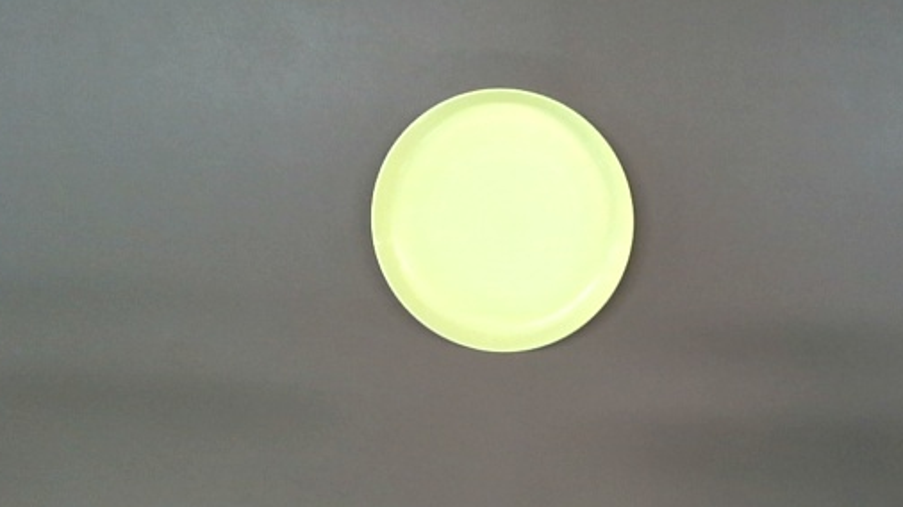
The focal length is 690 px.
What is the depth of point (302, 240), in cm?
51.3
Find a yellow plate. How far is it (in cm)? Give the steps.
Pixel: (502, 220)
Edges: (372, 220), (632, 220)
Size in pixels = 632 − 372 = 260 px
Physical size ≈ 18.7 cm
Depth = focal length × physical size / size in pixels = 690 × 18.7 / 260 = 49.6 cm
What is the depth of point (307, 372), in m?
0.533
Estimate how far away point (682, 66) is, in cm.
48.2
